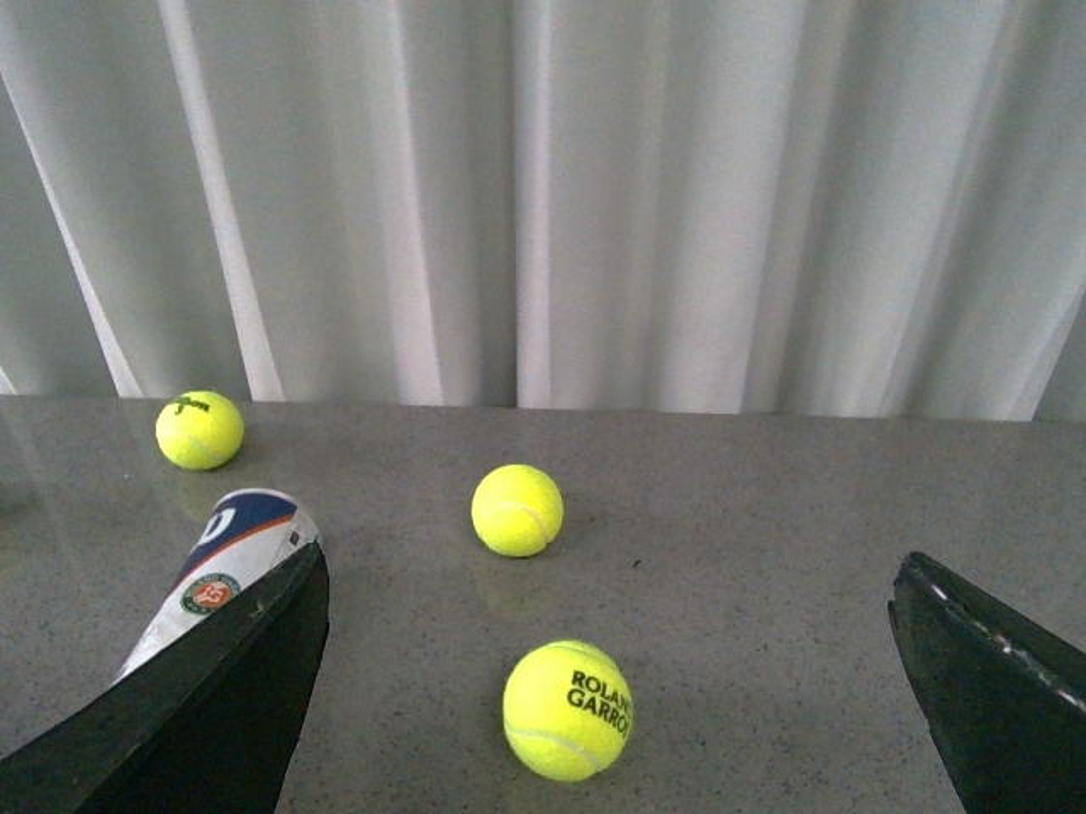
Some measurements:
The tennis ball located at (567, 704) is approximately 6.6 cm in width.
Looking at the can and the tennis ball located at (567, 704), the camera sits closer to the tennis ball.
